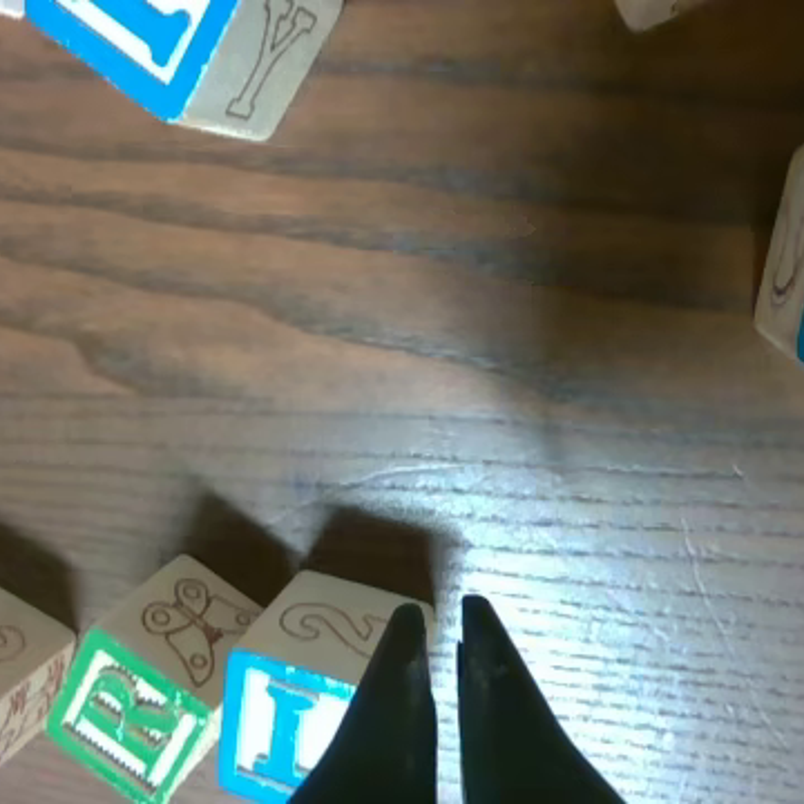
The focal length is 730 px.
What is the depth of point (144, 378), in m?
0.150
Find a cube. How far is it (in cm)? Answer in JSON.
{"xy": [132, 722], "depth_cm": 13.2}
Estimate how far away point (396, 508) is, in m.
0.142
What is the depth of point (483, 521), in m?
0.138
